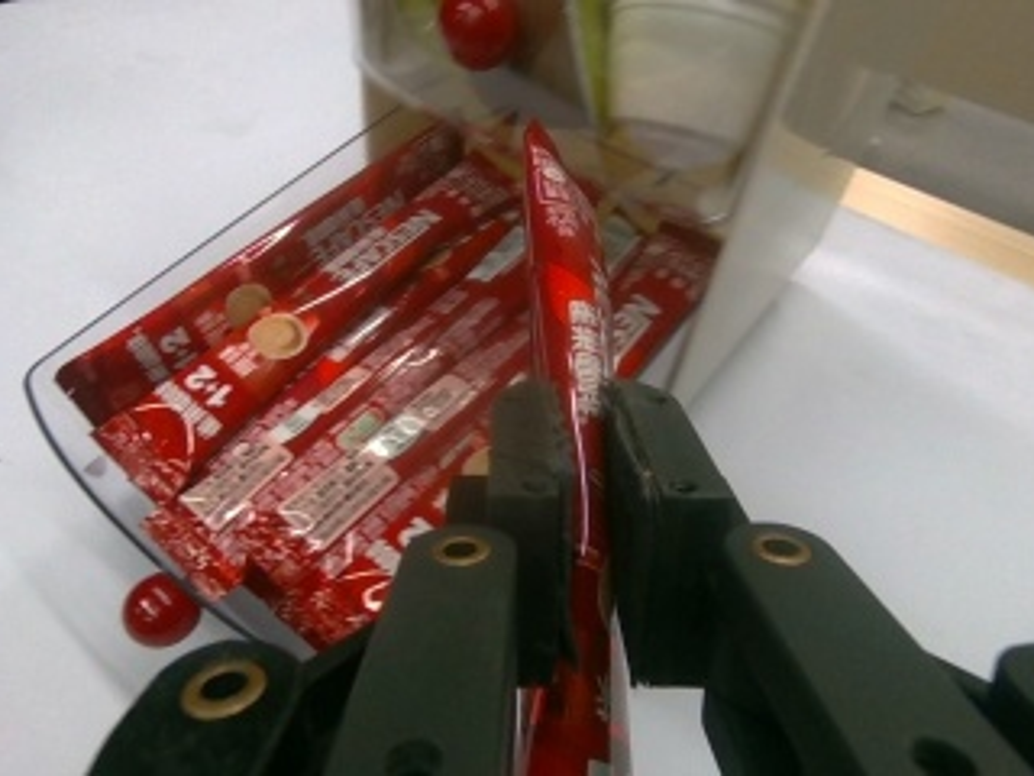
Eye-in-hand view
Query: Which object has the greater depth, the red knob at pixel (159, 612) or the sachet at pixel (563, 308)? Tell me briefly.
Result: The more distant is the red knob.
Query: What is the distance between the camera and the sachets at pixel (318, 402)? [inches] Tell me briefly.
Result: 7.1 inches from the camera.
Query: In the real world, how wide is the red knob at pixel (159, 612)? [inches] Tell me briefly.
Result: About 0.6 inches.
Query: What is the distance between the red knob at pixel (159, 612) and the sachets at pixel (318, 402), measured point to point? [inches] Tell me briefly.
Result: Around 2.4 inches, point to point.
